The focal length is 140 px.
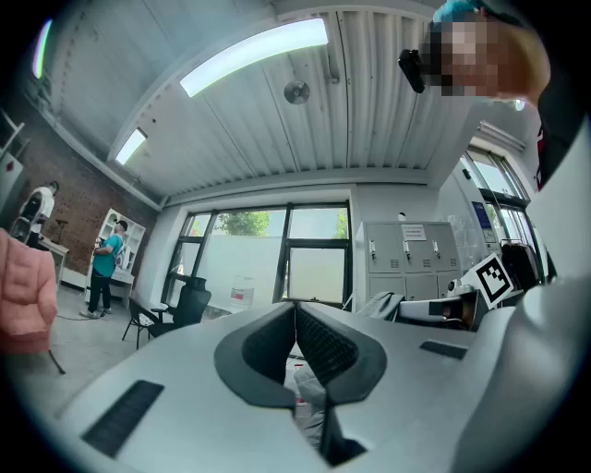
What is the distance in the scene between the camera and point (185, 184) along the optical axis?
2640 millimetres

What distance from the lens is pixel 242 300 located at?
1384 mm

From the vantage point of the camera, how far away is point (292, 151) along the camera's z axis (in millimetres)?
1844

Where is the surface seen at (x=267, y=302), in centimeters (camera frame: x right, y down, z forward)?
(-42.9, 104.1, 199.5)

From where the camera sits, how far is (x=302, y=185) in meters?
2.178

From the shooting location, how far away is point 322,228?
2249 mm

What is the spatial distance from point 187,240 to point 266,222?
82.48 inches

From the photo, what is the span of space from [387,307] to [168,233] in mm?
4135

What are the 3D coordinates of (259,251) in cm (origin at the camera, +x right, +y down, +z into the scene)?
(-62.4, 29.4, 234.4)

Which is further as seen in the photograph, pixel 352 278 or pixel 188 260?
pixel 188 260

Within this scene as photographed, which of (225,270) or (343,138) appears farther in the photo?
(225,270)

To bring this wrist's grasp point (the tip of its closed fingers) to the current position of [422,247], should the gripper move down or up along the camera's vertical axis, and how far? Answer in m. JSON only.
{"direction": "down", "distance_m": 0.059}

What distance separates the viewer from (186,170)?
222.3 centimetres

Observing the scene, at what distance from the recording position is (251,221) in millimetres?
2651

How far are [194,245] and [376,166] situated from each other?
4.002 meters

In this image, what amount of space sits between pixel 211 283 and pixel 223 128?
8.491ft

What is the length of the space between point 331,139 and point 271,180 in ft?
3.760

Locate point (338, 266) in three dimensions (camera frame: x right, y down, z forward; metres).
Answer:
(0.641, 0.475, 2.002)

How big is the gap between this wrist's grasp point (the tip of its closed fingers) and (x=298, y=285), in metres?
2.086

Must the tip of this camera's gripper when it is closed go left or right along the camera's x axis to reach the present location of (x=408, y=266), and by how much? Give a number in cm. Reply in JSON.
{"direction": "right", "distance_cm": 95.2}

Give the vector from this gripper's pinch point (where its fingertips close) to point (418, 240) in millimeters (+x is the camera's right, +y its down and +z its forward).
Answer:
(1114, 1, 919)

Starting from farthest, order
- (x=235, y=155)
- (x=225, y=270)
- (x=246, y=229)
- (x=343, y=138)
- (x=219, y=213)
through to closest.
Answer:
(x=219, y=213) → (x=246, y=229) → (x=225, y=270) → (x=235, y=155) → (x=343, y=138)

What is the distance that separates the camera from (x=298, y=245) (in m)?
2.130

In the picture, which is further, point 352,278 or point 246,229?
point 246,229

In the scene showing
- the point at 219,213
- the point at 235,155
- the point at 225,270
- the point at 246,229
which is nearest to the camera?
the point at 235,155

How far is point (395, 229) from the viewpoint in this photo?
1.126 meters

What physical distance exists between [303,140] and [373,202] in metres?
1.305
